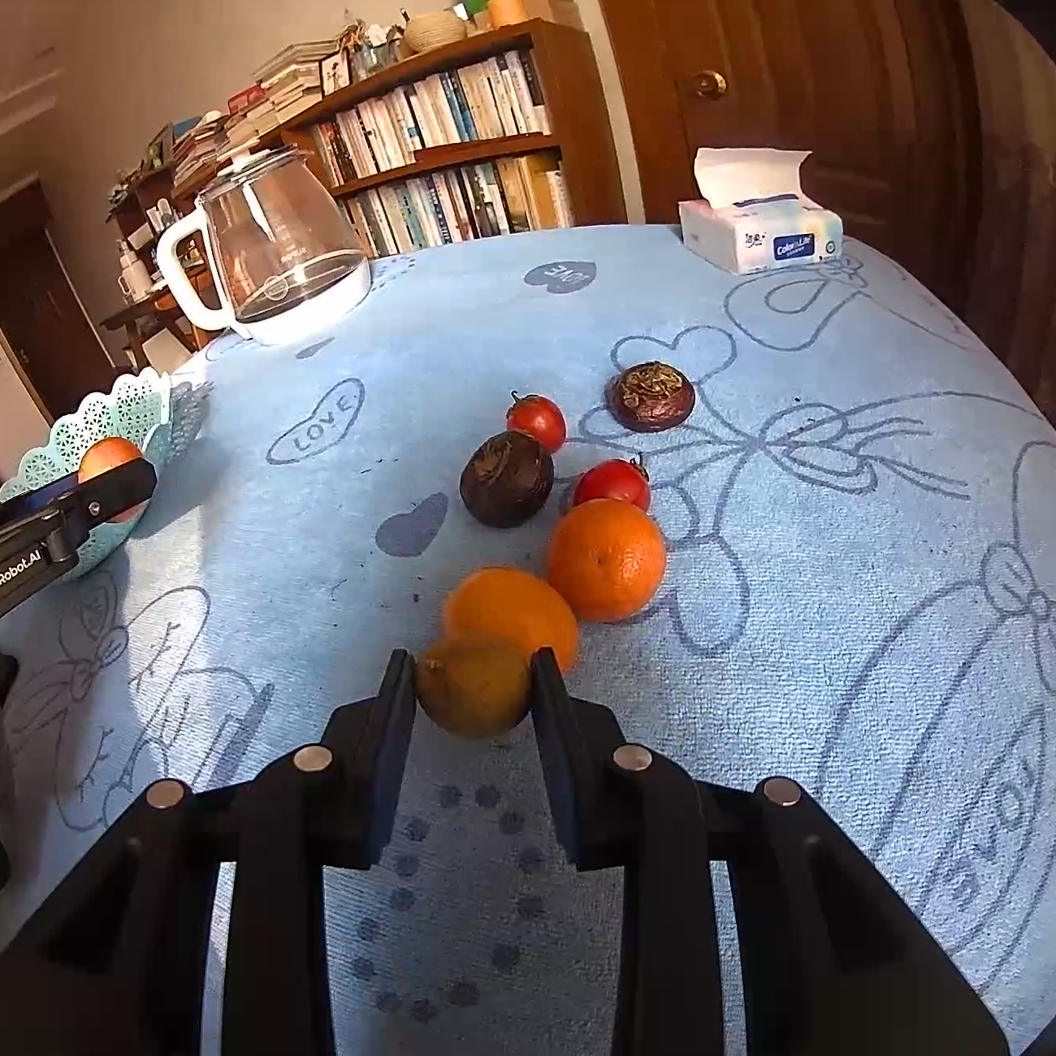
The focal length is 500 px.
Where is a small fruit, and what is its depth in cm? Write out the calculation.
Location: (605, 551)
Endpoints: (568, 512), (644, 604)
Apparent size = sqrt((644 - 568)**2 + (604 - 512)**2) = 119 px
True size ~ 3.8 cm
Depth = focal length * true size / apparent size = 500 * 3.8 / 119 = 16.0 cm
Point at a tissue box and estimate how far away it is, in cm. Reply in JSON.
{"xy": [754, 222], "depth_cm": 28.7}
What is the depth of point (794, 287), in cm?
28.4
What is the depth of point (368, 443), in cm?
27.4
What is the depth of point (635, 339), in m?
0.276
